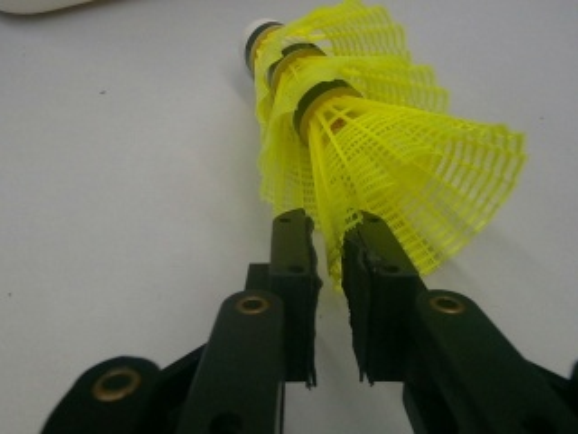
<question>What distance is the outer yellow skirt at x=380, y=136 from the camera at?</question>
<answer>The depth is 96 mm.</answer>
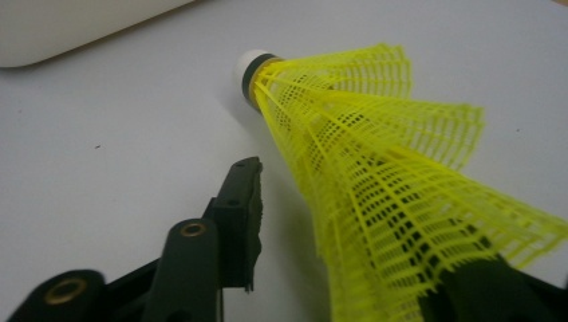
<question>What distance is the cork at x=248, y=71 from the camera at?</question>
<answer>The depth is 120 mm.</answer>
